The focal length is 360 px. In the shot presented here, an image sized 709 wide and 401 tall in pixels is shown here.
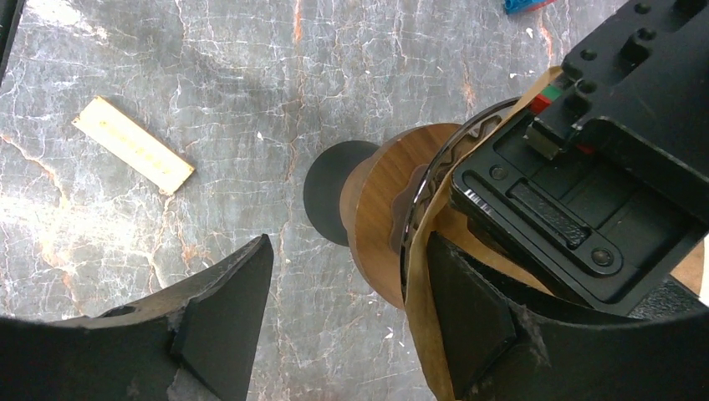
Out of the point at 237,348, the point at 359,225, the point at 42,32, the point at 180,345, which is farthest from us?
the point at 42,32

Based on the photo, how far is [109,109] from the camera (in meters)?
0.24

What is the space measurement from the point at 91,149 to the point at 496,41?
1.170 feet

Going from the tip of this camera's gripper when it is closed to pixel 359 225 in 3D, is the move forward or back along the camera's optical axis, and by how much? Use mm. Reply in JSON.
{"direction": "forward", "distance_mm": 19}

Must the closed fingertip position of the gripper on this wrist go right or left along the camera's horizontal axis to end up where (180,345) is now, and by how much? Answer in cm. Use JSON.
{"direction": "left", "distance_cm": 3.2}

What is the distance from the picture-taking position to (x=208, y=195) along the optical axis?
0.28 metres

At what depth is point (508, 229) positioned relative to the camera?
0.295ft

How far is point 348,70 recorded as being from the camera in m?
0.30

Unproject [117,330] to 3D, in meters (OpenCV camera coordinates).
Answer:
(-0.034, 0.019, 0.052)

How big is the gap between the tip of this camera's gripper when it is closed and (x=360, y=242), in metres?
0.02

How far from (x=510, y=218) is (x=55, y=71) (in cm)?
29.1

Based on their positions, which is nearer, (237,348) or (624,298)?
(624,298)

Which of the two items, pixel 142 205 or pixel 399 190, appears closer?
pixel 399 190

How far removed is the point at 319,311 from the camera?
1.057 ft

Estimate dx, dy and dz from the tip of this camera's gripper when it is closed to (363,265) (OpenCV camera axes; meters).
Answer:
(0.007, 0.014, 0.023)

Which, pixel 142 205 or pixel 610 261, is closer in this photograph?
pixel 610 261

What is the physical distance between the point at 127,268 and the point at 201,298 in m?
0.23

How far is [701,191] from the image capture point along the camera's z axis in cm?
7.1

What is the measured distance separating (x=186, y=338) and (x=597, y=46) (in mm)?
117

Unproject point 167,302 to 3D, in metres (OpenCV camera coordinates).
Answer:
(-0.041, 0.022, 0.080)

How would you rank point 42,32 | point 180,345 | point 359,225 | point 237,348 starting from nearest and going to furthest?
point 180,345 → point 237,348 → point 359,225 → point 42,32

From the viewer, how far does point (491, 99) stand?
35.5 cm

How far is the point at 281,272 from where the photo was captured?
306 mm

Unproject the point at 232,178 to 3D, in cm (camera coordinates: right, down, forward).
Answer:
(-9.4, -1.8, 28.3)

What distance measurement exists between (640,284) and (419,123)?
0.882 feet

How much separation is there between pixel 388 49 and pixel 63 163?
0.854ft

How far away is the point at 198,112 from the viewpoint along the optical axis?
0.880 ft
